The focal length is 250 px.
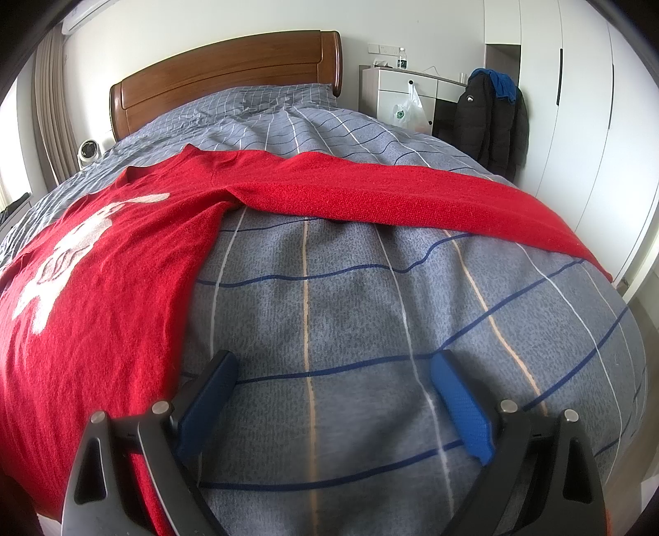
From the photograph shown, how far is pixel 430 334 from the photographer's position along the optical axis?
114mm

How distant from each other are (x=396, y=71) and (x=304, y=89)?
615 mm

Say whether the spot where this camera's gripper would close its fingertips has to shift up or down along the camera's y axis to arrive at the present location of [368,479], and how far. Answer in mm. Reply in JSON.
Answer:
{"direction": "down", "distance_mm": 34}

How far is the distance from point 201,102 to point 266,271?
167.5cm

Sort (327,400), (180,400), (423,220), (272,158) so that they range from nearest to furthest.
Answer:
(180,400)
(327,400)
(423,220)
(272,158)

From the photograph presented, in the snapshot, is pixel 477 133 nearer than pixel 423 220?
No

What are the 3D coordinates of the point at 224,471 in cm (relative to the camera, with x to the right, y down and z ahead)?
(-4.0, 7.2, 7.0)

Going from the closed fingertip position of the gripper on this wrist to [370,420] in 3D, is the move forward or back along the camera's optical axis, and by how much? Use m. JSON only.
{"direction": "back", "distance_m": 0.045}

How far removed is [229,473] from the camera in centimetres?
7.0

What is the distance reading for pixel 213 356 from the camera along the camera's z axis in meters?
0.10

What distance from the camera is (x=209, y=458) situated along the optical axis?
73 millimetres

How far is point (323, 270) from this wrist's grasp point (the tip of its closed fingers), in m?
0.04

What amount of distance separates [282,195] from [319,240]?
0.05 metres

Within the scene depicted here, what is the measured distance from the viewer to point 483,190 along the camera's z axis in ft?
0.57

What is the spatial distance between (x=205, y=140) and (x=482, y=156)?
5.883 ft

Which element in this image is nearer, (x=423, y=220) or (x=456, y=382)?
(x=456, y=382)

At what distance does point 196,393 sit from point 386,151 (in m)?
0.33

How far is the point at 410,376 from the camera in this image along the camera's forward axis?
0.319 ft

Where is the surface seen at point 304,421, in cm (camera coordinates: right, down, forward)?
(-1.0, 5.3, 8.5)

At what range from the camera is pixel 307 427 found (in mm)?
84

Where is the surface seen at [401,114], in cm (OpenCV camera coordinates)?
(46.0, -109.0, 135.2)

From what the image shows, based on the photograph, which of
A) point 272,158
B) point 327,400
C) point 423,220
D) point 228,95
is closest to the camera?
point 327,400

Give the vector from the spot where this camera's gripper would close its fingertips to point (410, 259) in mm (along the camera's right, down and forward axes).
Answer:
(47, -50, 19)

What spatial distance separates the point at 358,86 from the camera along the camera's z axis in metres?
1.65

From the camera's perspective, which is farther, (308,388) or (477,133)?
(477,133)

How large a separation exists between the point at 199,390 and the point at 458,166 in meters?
0.29

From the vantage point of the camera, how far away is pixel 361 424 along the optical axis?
0.08 m
